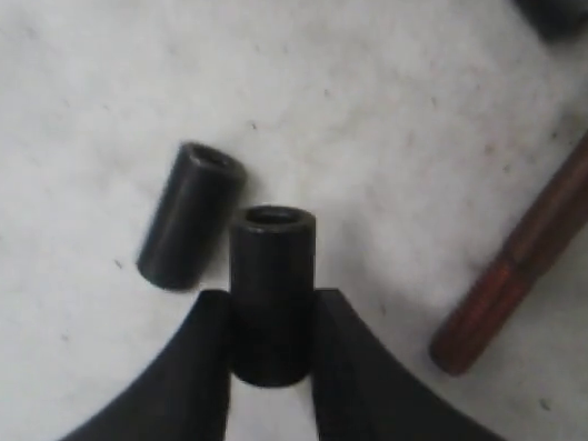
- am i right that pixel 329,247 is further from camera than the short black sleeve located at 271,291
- Yep
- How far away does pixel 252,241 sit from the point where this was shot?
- 10.5 cm
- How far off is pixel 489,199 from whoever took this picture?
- 12.2 cm
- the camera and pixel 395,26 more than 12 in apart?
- Nope
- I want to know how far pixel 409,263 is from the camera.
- 13.1 cm
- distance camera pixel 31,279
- 17.1 cm
